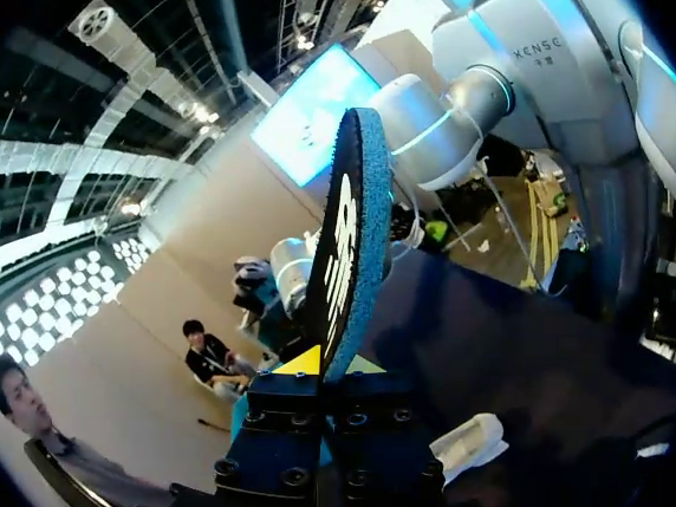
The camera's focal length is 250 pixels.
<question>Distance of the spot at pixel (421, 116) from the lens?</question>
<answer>Looks like 29.9 cm.</answer>
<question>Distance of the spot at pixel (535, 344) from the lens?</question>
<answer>Looks like 38.3 cm.</answer>
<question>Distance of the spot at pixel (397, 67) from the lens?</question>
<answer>Looks like 190.8 cm.</answer>
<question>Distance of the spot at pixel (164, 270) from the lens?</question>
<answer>Looks like 223.3 cm.</answer>
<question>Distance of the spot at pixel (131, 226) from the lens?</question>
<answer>Looks like 496.1 cm.</answer>
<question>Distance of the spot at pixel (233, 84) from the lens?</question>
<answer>Looks like 476.2 cm.</answer>
